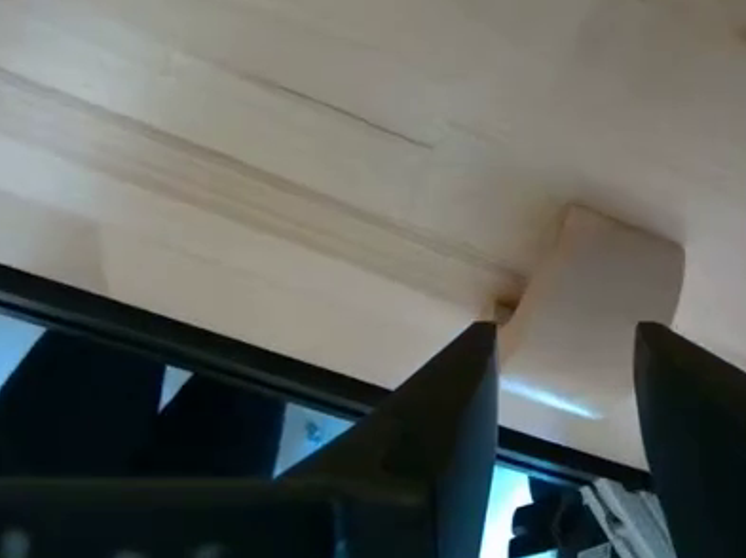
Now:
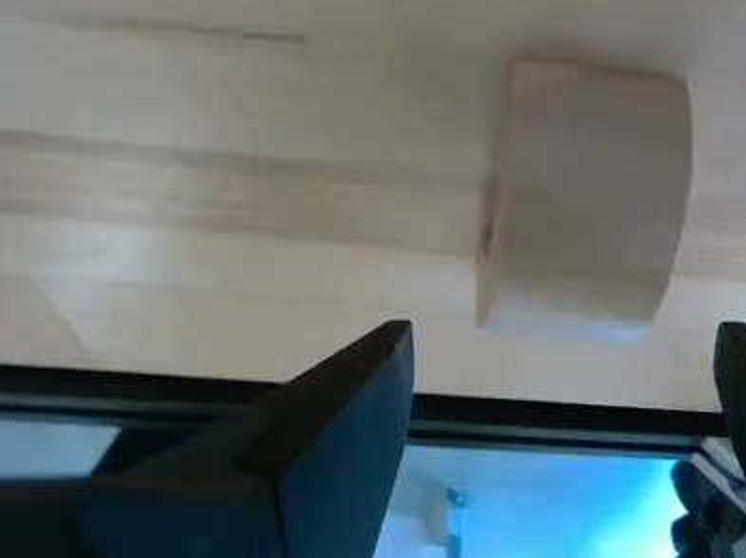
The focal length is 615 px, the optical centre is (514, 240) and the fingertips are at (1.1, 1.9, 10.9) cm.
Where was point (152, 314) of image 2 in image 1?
[173, 270]
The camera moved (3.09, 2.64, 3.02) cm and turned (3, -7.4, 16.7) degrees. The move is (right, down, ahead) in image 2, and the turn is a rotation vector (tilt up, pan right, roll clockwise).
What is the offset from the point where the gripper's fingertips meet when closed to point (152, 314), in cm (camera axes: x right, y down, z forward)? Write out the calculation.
Same point in image 1: (173, 270)
Lens distortion: small
With the camera's turn undone = (173, 270) rotated by (-3, 7.4, -16.7) degrees = (293, 380)
Disparity in x = 293 - 152 = 141 px
Pixels from centre = 293 - 514 = -221 px
Depth = (focal length * move right - pixels from centre * move ahead) / disparity = (615 * 3.09 - (-221) * 3.02) / 141 = (1900.35 - (-667.42)) / 141 = 2567.77 / 141 = 18.2 cm
Right of the camera = (x - centre x) * depth / focal length = (152 - 514) * 18.2 / 615 = -10.7 cm
Down from the camera = (y - centre y) * depth / focal length = (314 - 240) * 18.2 / 615 = 2.2 cm
From the fingertips = (right, down, depth) - fingertips = (-10.7, 2.2, 18.2) - (1.1, 1.9, 10.9) = (-11.8, 0.3, 7.3) cm
Is that point where the fingertips would close? no
